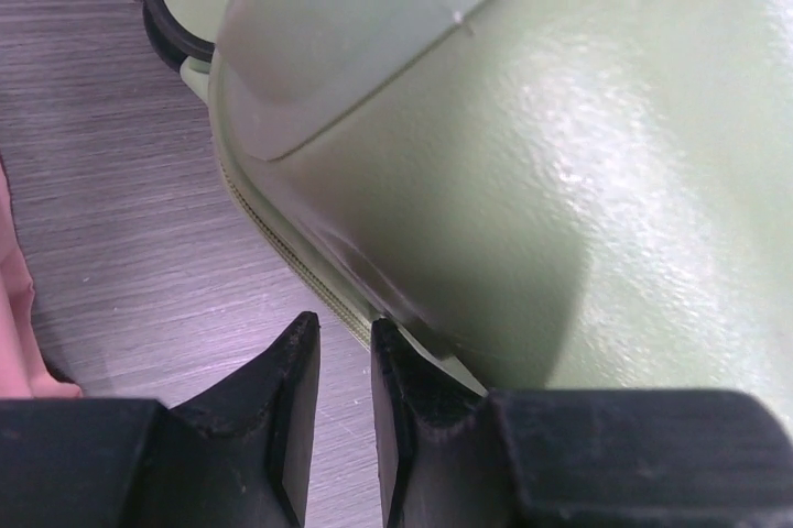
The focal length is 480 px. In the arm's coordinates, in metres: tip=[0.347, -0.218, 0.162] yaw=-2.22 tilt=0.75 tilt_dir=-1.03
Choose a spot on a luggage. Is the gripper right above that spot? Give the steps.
Luggage: pixel (546, 198)
Spot straight below the gripper: (269, 254)
Error right in the picture ≈ 0.006 m
Error up in the picture ≈ 0.042 m
Picture right, in the arm's axes = (cos(yaw), sin(yaw)) = (cos(-2.22), sin(-2.22)) = (-0.605, -0.797)
Picture up, in the arm's axes = (-sin(yaw), cos(yaw)) = (0.797, -0.605)
Move = error right × picture right + error up × picture up = 0.006 × (-0.605, -0.797) + 0.042 × (0.797, -0.605) = (0.030, -0.030) m
New position = tip + move = (0.347, -0.218) + (0.030, -0.030) = (0.377, -0.248) m
Length of the move = √(0.030² + (-0.030)²) = 0.042 m
Lined up (within 0.02 m)? 0.042 ≥ 0.02, so no
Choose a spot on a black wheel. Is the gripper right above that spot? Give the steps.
Black wheel: pixel (174, 37)
Spot straight below the gripper: (269, 254)
Error right in the picture ≈ -0.046 m
Error up in the picture ≈ 0.107 m
Picture right, in the arm's axes = (cos(yaw), sin(yaw)) = (cos(-2.22), sin(-2.22)) = (-0.605, -0.797)
Picture up, in the arm's axes = (-sin(yaw), cos(yaw)) = (0.797, -0.605)
Move = error right × picture right + error up × picture up = -0.046 × (-0.605, -0.797) + 0.107 × (0.797, -0.605) = (0.113, -0.028) m
New position = tip + move = (0.347, -0.218) + (0.113, -0.028) = (0.460, -0.246) m
Length of the move = √(0.113² + (-0.028)²) = 0.116 m
Lined up (within 0.02 m)? 0.116 ≥ 0.02, so no
